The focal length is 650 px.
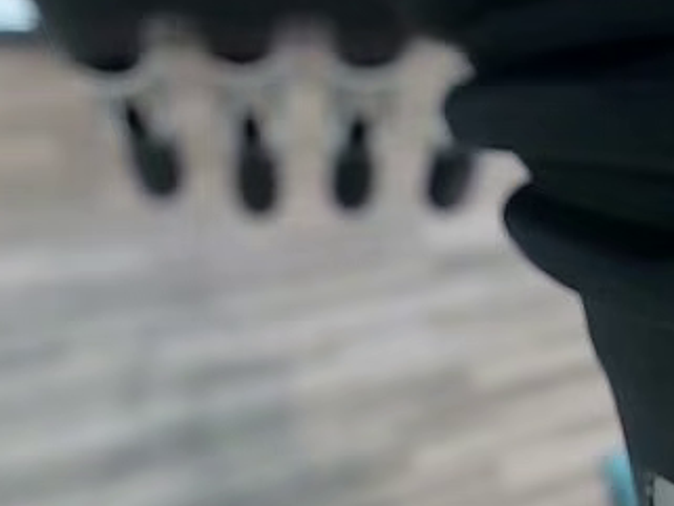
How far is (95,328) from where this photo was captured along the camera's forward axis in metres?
0.681

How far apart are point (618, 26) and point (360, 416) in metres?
0.705

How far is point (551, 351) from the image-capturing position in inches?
35.01

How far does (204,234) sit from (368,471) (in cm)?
33.4

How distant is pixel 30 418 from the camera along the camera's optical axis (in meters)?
0.622

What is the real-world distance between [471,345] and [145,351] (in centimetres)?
40.9

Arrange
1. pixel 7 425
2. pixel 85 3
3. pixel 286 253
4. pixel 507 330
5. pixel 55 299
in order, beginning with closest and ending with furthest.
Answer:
pixel 85 3 < pixel 7 425 < pixel 55 299 < pixel 286 253 < pixel 507 330

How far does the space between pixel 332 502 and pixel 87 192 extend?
0.441 metres

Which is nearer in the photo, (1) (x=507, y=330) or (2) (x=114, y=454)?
(2) (x=114, y=454)

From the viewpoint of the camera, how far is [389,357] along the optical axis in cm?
79.2

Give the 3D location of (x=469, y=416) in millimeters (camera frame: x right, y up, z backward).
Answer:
(163, -203, -797)

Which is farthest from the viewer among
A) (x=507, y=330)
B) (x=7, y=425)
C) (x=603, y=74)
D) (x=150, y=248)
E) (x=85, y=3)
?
(x=507, y=330)

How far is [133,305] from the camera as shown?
2.320 ft

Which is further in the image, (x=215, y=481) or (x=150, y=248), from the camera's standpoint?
(x=150, y=248)

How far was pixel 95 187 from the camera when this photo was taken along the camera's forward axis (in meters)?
0.750

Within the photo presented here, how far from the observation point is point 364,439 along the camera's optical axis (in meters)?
0.733

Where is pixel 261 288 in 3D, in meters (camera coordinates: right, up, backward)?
(-0.089, -0.043, -0.769)

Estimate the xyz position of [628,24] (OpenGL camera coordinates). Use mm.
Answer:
(30, 23, -71)

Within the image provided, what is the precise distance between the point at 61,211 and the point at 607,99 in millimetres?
732

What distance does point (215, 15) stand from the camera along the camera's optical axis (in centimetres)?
15.9

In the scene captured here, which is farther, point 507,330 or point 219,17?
point 507,330

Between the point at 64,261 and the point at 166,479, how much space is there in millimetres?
257

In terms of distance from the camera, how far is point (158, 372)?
26.93 inches
